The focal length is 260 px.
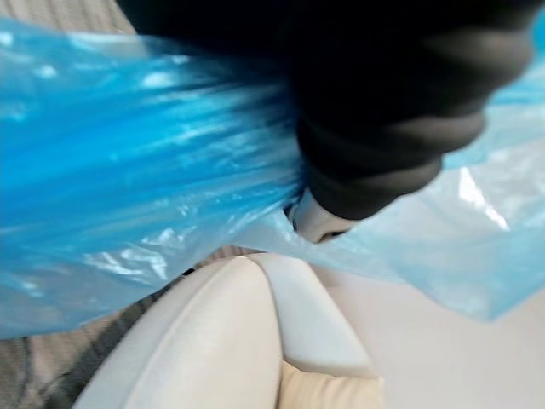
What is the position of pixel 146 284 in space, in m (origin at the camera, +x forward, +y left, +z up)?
(0.125, 0.066, -0.036)

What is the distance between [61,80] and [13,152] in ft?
0.080

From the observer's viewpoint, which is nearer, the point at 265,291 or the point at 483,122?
the point at 483,122

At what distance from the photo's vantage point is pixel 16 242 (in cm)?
9.1

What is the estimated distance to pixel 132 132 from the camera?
0.242ft

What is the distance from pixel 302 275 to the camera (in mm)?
862

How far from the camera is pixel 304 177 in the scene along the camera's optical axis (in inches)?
3.68

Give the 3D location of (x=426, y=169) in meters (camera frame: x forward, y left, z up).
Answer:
(0.069, -0.039, 0.011)

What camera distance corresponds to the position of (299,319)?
860 millimetres

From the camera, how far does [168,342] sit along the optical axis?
48.6 centimetres

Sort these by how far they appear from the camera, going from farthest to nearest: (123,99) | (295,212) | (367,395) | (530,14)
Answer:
(367,395) → (295,212) → (123,99) → (530,14)

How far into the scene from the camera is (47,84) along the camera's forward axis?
0.217 ft

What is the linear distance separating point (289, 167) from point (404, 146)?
43 mm

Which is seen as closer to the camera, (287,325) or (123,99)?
(123,99)

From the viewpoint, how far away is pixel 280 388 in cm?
77.5

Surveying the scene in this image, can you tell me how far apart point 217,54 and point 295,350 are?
953 millimetres
